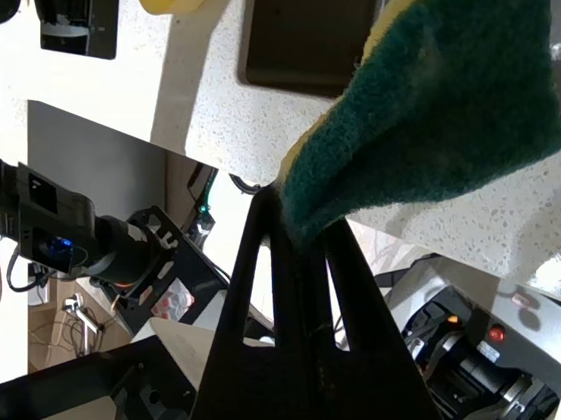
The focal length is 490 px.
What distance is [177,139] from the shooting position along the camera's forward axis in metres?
0.63

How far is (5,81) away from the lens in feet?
3.69

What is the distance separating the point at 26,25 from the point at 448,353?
1134mm

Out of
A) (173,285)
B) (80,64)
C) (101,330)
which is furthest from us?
(101,330)

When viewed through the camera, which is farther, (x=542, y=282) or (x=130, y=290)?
(x=130, y=290)

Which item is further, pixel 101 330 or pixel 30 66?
pixel 101 330

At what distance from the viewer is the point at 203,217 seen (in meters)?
2.02

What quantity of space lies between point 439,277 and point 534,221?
0.77 meters

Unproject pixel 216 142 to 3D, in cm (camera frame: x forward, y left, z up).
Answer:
(57.1, 7.6, 7.9)

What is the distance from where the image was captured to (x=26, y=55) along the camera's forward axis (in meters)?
1.00

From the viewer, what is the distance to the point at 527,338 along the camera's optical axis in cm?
94.3

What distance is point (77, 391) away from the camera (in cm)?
31.5

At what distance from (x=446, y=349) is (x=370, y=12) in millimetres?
751

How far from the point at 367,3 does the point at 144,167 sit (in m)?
1.74

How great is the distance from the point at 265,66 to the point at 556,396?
3.016 feet

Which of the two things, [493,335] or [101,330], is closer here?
[493,335]

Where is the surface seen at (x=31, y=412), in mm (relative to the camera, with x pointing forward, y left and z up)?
(294, 158, -129)

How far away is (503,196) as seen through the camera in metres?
0.35

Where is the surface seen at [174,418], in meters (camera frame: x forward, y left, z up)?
(0.307, 0.069, -0.135)

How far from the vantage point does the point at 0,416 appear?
0.911 feet

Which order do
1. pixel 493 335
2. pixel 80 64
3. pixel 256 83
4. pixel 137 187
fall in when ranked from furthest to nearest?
1. pixel 137 187
2. pixel 493 335
3. pixel 80 64
4. pixel 256 83

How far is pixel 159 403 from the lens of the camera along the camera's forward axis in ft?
1.02

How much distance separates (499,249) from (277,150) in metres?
0.23
